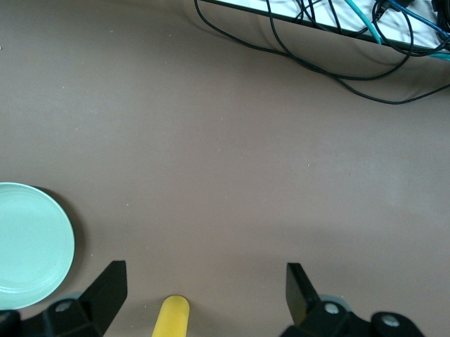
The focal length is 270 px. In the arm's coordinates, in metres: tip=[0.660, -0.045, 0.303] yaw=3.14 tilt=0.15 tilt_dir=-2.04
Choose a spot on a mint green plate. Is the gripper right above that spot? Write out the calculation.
Mint green plate: pixel (36, 233)
Going straight down, the gripper lands at: (206, 208)
Error right in the image ~ -0.278 m
Error up in the image ~ -0.033 m
Image right, in the arm's axes = (cos(yaw), sin(yaw)) = (cos(3.14), sin(3.14)) = (-1.000, 0.002)
Image up, in the arm's axes = (-sin(yaw), cos(yaw)) = (-0.002, -1.000)
Move = error right * image right + error up * image up = -0.278 * (-1.000, 0.002) + (-0.033) * (-0.002, -1.000) = (0.278, 0.032) m
New position = tip + move = (0.660, -0.045) + (0.278, 0.032) = (0.938, -0.013) m
Distance to move = sqrt(0.278**2 + 0.032**2) = 0.280 m
Lined up (within 0.02 m)? 0.280 >= 0.02, so no
